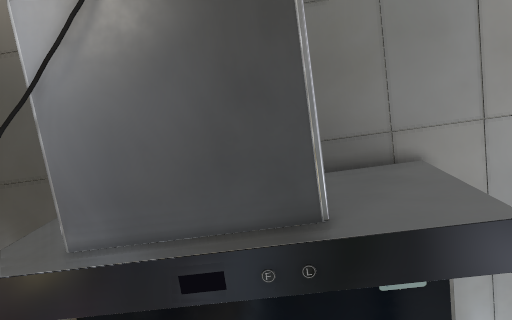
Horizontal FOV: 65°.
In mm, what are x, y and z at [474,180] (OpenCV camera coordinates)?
(536, 50, 995)

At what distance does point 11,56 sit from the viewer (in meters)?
1.014

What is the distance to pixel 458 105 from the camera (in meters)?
0.966

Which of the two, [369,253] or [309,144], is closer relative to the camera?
[369,253]

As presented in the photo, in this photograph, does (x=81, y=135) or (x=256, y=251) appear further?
(x=81, y=135)

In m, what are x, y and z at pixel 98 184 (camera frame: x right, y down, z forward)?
(-0.259, 0.040, 0.667)

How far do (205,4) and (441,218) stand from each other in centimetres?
47.3

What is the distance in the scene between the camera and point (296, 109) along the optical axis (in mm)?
625

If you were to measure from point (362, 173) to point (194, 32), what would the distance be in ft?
1.727

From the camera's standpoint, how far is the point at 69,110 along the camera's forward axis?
648 millimetres

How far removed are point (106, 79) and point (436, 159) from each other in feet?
2.540

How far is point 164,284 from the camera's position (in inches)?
24.16

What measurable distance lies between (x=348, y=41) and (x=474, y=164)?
0.429m

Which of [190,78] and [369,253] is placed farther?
[190,78]

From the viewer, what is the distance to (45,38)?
2.069 ft

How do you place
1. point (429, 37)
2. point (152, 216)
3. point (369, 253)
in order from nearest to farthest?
1. point (369, 253)
2. point (152, 216)
3. point (429, 37)

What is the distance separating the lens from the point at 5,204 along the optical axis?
1086 millimetres

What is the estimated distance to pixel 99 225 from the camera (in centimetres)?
68.0

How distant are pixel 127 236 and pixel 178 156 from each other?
16.5 cm

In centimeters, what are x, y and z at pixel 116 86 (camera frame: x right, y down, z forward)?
(-21.9, -11.5, 63.7)

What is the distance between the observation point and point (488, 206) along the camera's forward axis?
62.0 centimetres

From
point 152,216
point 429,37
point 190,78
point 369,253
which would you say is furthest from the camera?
point 429,37

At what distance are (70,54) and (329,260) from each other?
1.657 ft
